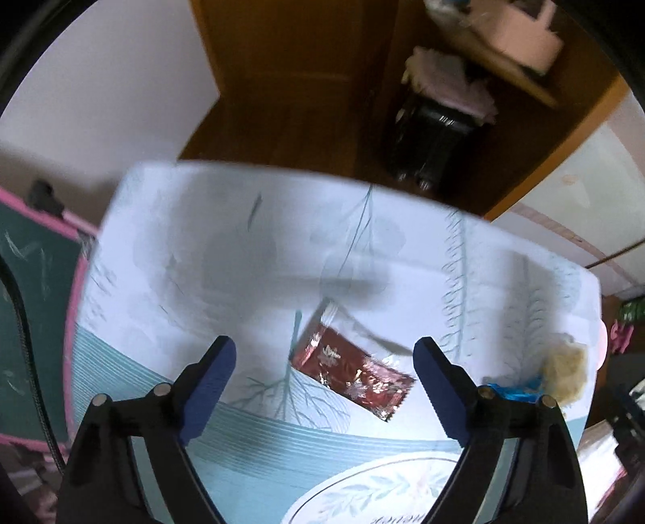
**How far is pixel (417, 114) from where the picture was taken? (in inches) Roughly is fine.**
24 inches or so.

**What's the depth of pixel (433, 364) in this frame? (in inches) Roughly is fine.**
It's about 3 inches away.

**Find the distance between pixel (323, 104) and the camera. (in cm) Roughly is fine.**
Close to 103 centimetres.

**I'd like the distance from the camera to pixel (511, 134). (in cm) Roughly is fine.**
The camera is 45 centimetres from pixel (511, 134).

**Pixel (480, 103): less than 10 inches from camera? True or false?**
false

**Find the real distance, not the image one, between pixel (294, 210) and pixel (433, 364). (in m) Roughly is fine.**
Roughly 0.15 metres in a straight line.

